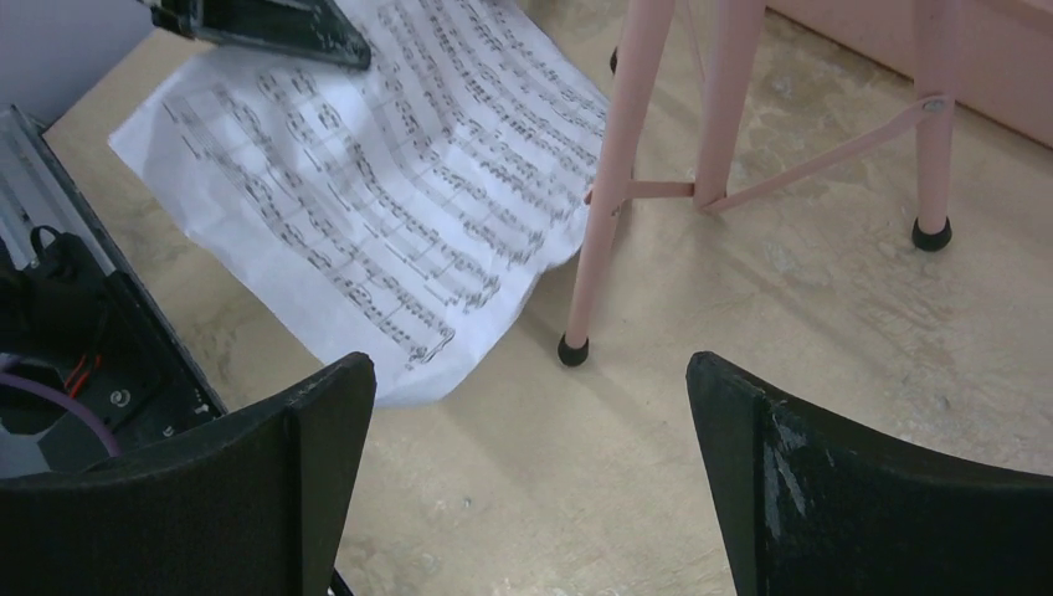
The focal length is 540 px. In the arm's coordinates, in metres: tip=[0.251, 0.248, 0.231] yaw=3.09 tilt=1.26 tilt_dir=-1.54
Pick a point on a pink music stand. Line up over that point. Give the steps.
Pink music stand: at (926, 117)
Going straight down, the gripper lands at: (612, 444)
Gap right in the image ≈ 0.151 m
Gap up in the image ≈ 0.114 m
Image right, in the arm's axes = (cos(yaw), sin(yaw)) = (cos(3.09), sin(3.09)) = (-0.999, 0.052)
Image up, in the arm's axes = (-sin(yaw), cos(yaw)) = (-0.052, -0.999)
Move = gap right × image right + gap up × image up = 0.151 × (-0.999, 0.052) + 0.114 × (-0.052, -0.999) = (-0.157, -0.106) m
Target = tip + move = (0.251, 0.248) + (-0.157, -0.106) = (0.094, 0.142) m
Distance to move = √((-0.157)² + (-0.106)²) = 0.189 m
Lined up already (within 0.02 m)? 0.189 ≥ 0.02, so no
